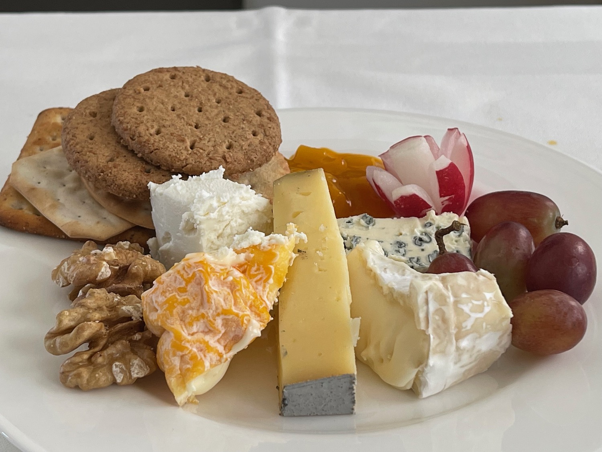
[request] Exceeds 10 millimetres in width: the aged yellow cheese wedge @ (x=314, y=304)?
[reply] Yes
[request] Exceeds 20 millimetres in width: the orange rind cheese wedge @ (x=216, y=307)?
[reply] Yes
[request] Distance of the round digestive biscuit @ (x=196, y=121) from the lens, in mm?
[reply] Maybe 366 millimetres.
[request] Tell me which of the aged yellow cheese wedge @ (x=314, y=304) and the blue veined cheese @ (x=407, y=237) is more distant from the lens.
[reply] It's the blue veined cheese.
[request] What's the distance between the aged yellow cheese wedge @ (x=314, y=304) and the round digestive biscuit @ (x=196, y=121), in mm?
[reply] Somewhere around 103 millimetres.
